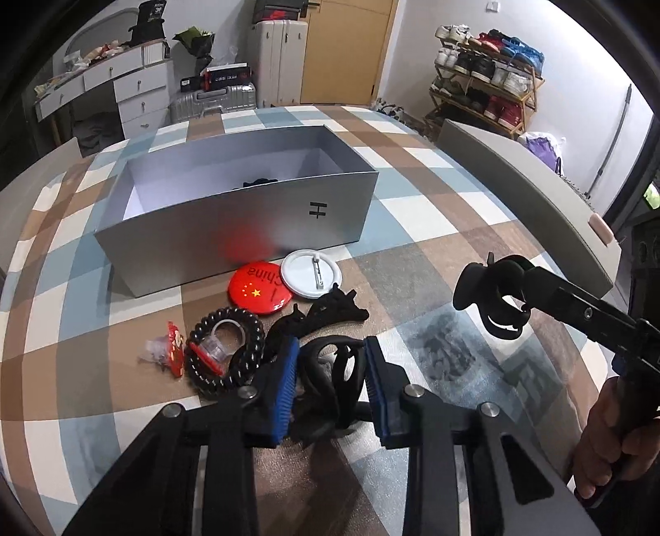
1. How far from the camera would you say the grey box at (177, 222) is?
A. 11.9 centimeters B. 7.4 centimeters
A
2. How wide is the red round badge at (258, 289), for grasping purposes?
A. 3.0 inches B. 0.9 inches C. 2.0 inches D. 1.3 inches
D
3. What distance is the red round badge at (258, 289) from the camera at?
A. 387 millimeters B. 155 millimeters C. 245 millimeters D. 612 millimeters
B
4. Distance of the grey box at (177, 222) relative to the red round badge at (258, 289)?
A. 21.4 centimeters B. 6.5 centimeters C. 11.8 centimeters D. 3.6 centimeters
B
